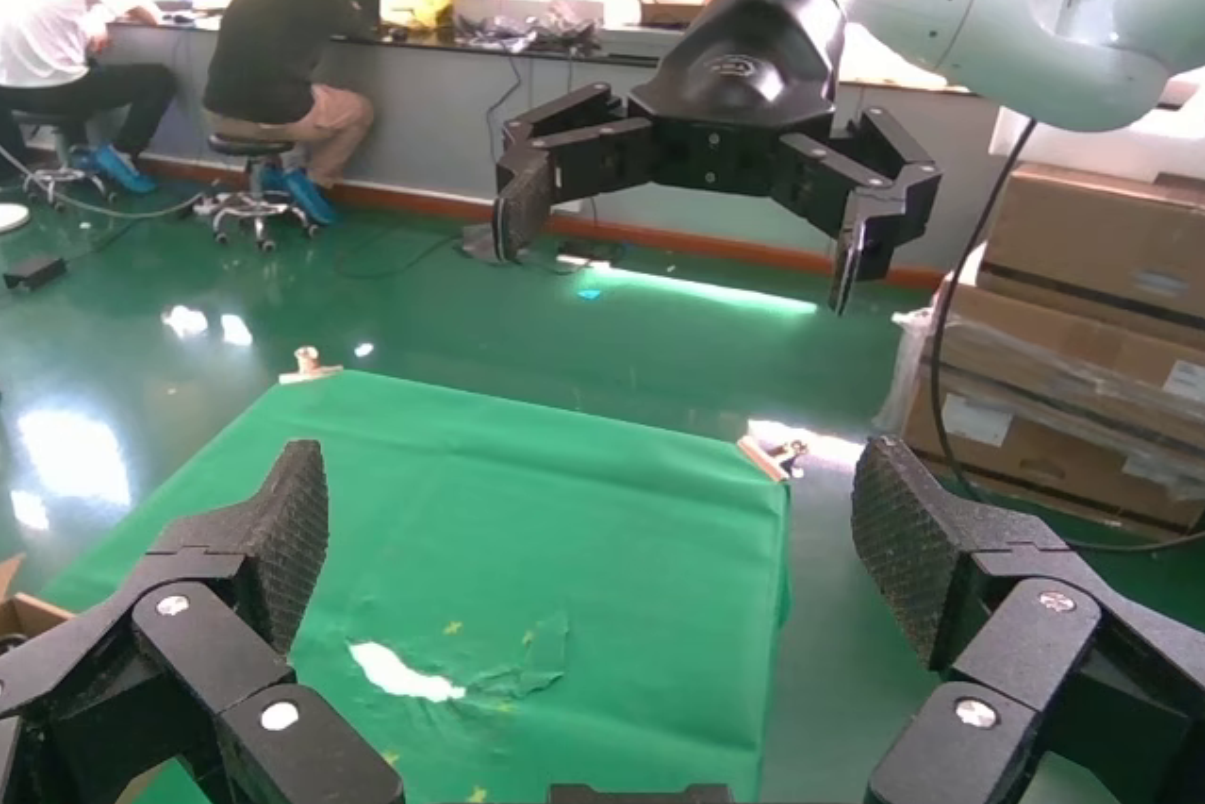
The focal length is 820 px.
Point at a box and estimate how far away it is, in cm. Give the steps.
Pixel: (1170, 259)
Opposite edges: (1156, 335), (1194, 185)
Apparent size = sqrt((1194 - 1156)^2 + (335 - 185)^2) = 155 px
Real size: about 29.6 cm
Distance from the camera = focal length * real size / apparent size = 820 * 29.6 / 155 = 156.6 cm
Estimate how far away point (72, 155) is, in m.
3.989
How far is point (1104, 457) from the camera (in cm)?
180.9
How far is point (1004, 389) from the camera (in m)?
1.846
